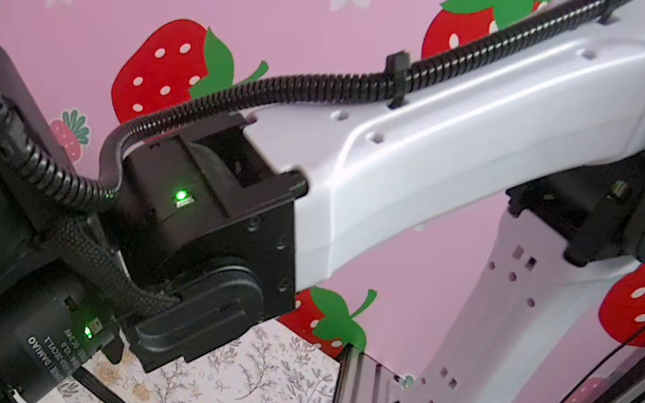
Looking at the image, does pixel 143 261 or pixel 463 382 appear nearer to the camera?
pixel 143 261

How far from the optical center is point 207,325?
0.633 ft

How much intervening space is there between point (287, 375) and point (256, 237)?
49.6cm

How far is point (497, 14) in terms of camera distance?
700 millimetres

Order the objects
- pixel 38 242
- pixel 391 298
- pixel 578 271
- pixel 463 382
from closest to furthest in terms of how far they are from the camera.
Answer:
pixel 38 242, pixel 578 271, pixel 463 382, pixel 391 298

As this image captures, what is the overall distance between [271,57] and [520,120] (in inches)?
20.17

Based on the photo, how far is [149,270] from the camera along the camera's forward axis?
0.645 ft

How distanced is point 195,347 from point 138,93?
0.628 metres

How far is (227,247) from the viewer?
200 millimetres

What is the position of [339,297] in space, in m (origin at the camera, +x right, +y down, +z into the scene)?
(0.019, 0.127, 0.795)

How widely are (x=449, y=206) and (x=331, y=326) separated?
0.574 meters

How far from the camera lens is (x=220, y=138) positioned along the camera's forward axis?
23.4 centimetres

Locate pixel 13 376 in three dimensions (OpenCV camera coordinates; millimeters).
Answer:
(-106, 55, 168)

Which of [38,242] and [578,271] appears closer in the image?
[38,242]

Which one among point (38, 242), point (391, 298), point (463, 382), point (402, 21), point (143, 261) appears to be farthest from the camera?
point (391, 298)

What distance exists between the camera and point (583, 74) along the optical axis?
0.871ft

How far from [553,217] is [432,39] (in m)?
0.382

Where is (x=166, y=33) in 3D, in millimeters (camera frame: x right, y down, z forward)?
(-204, -199, 736)

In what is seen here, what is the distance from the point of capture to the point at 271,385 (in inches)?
24.79

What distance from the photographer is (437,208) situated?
25.4 centimetres

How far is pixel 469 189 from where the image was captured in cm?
26.0

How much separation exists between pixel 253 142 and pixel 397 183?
5.8 cm

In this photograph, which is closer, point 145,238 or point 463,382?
point 145,238
